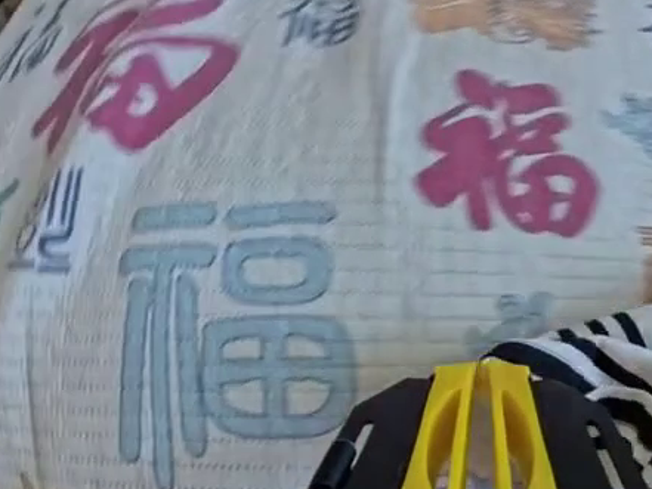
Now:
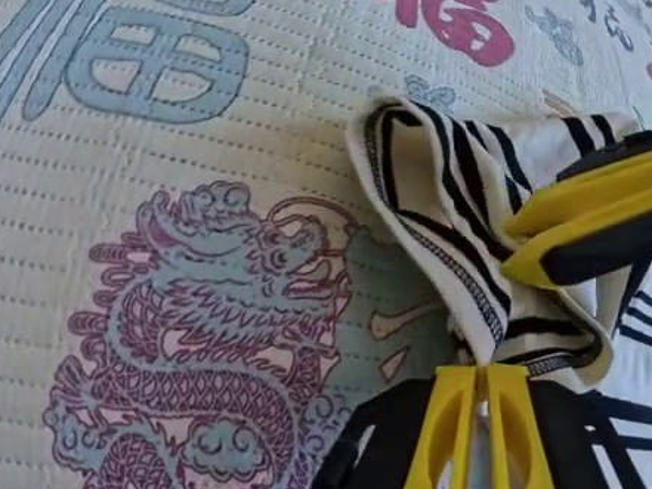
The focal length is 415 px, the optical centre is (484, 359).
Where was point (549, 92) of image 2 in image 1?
[644, 226]
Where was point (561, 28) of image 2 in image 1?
[645, 116]
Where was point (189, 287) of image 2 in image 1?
out of view
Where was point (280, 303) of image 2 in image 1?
out of view
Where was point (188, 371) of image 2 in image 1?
out of view
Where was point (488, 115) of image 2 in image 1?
[584, 305]
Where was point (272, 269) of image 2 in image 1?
out of view
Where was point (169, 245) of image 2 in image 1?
out of view
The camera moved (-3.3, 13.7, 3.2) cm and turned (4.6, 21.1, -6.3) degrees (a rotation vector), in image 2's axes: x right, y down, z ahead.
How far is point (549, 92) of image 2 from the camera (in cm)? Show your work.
In image 1: (644, 226)
Lens distortion: too large to triangulate
Depth by eye ~ 27.1 cm
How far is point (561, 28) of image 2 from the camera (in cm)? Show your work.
In image 1: (645, 116)
Lens distortion: too large to triangulate
Depth by eye ~ 30.2 cm
